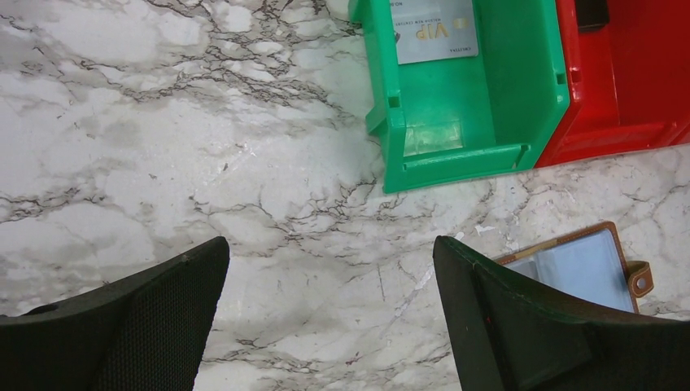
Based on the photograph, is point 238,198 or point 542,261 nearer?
point 238,198

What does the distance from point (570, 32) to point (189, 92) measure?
27.2 centimetres

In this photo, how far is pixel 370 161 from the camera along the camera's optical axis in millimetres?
291

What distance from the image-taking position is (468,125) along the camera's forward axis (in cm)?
29.7

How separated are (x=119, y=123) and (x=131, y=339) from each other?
0.243 metres

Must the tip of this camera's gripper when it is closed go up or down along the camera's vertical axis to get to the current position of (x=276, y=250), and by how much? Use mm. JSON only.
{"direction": "down", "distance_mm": 22}

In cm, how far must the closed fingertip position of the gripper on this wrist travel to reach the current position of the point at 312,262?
14.3

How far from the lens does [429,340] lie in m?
0.300

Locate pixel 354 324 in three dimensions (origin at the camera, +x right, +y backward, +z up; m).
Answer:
(0.005, -0.292, -0.103)

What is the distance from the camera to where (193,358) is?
113 mm

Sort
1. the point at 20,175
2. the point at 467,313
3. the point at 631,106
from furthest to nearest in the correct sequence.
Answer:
the point at 631,106, the point at 20,175, the point at 467,313

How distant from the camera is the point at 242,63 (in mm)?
278

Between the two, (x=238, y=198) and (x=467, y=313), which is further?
(x=238, y=198)

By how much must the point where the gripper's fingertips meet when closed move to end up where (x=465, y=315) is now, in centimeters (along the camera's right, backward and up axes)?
(4.4, 3.7, -1.8)

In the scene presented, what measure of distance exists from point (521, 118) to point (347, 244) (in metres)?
0.165

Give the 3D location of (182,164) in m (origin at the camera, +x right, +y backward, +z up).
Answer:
(-0.129, -0.274, 0.028)

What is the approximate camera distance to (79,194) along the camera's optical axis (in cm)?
26.5

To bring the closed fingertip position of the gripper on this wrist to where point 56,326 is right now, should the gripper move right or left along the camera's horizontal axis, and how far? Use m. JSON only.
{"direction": "left", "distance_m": 0.043}

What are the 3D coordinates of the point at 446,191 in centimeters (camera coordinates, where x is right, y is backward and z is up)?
(8.3, -29.9, 0.8)

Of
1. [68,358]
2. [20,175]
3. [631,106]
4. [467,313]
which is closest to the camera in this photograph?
[68,358]

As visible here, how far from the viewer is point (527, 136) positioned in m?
0.258

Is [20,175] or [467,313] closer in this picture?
[467,313]

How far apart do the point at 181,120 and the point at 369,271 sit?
0.192 meters

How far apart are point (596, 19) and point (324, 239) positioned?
303 millimetres

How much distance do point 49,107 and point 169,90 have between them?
0.289 feet

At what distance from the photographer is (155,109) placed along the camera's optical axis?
0.271m

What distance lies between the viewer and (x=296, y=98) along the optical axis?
0.929ft
